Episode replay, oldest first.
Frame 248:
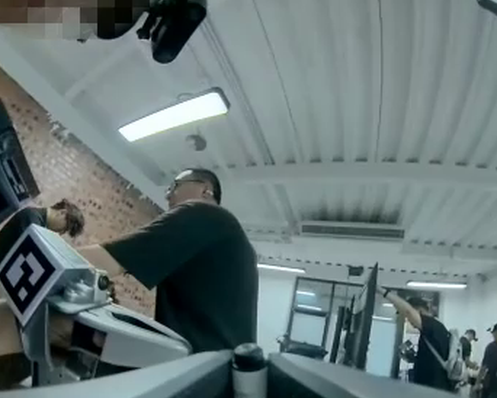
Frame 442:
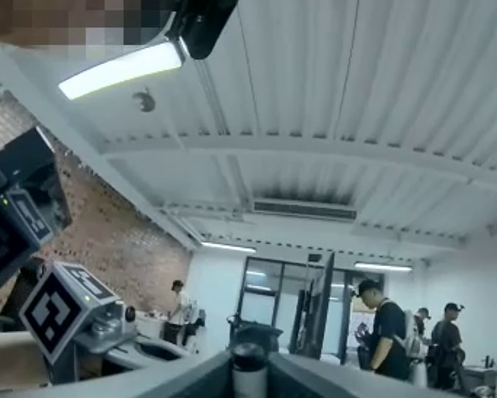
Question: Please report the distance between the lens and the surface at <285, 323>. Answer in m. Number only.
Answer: 3.83

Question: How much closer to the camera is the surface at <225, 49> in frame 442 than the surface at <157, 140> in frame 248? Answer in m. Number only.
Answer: 1.07

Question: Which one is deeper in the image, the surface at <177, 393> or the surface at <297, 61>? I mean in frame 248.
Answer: surface at <297, 61>

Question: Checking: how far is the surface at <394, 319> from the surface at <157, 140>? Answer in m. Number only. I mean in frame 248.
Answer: 5.23

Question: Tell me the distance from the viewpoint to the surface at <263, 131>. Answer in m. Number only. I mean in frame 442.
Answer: 2.29

